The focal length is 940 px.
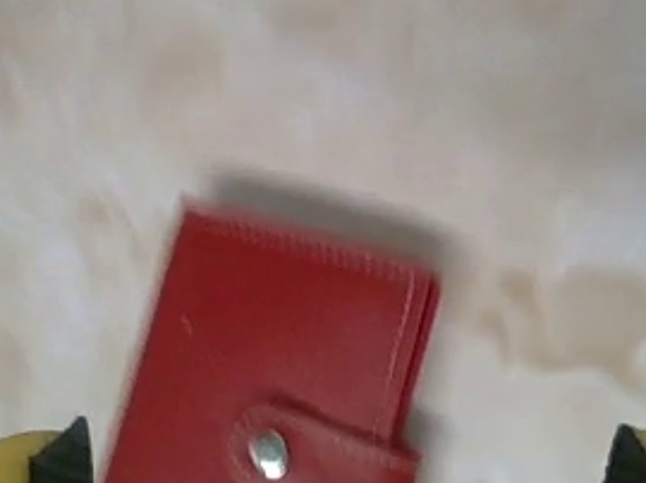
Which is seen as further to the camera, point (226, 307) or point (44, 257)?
point (44, 257)

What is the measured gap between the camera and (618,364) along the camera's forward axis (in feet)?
0.717

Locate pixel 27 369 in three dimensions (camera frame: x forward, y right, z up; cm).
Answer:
(29.5, -9.0, -3.8)

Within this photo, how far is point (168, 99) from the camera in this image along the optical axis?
284 millimetres

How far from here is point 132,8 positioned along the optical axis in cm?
29.4

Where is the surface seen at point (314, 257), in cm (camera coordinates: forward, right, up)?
(23.5, -0.2, -0.3)

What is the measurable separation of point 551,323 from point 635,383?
0.023 metres

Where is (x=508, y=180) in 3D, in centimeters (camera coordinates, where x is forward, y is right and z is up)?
(23.4, 4.6, 1.5)

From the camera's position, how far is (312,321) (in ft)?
0.767

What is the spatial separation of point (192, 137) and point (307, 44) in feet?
0.146

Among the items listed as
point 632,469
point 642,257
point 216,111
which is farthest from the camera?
point 216,111

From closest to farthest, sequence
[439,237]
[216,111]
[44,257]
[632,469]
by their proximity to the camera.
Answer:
[632,469] → [439,237] → [216,111] → [44,257]

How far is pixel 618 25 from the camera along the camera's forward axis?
22.6 cm

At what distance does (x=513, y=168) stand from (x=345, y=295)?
0.052m

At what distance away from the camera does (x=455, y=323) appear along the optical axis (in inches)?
9.32

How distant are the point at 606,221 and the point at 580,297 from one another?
0.75 inches

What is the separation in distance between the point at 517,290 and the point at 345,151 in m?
0.060

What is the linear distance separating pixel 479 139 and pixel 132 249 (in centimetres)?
11.0

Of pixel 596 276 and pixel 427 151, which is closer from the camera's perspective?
pixel 596 276

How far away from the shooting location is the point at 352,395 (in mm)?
228

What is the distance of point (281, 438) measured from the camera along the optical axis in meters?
0.231

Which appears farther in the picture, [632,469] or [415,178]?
[415,178]

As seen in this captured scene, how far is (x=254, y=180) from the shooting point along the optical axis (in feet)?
0.876
